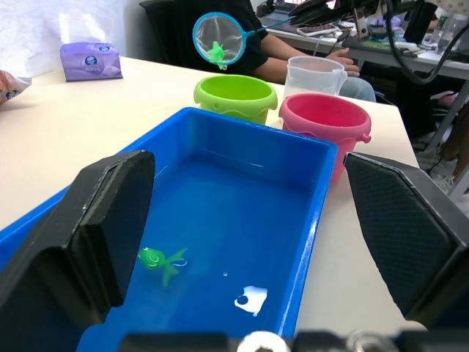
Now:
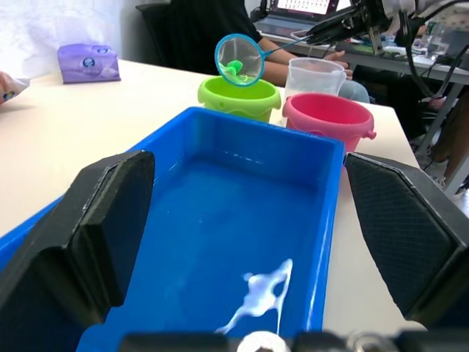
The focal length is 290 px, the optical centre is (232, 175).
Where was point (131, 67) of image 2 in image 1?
[134, 64]
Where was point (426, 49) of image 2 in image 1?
[436, 44]
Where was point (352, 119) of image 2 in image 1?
[348, 121]
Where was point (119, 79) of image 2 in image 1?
[121, 77]
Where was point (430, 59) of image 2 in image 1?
[440, 55]
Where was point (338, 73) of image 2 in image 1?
[339, 72]
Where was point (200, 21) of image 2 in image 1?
hidden
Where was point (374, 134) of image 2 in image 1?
[368, 138]
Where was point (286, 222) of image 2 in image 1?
[277, 225]
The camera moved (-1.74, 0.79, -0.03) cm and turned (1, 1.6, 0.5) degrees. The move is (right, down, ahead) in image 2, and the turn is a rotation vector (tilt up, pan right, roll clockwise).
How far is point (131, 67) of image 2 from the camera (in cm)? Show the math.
Match in image 1: (134, 64)
Lens distortion: small
Corrected for the turn = (134, 64) rotated by (-1, -1.6, -0.5) degrees = (125, 70)
Shift in x = 125 − 131 = -6 px, too small to triangulate
Estimated depth ≈ 75.1 cm
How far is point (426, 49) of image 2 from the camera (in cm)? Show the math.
Match in image 1: (436, 44)
Lens distortion: too large to triangulate
Estimated depth ≈ 117.5 cm
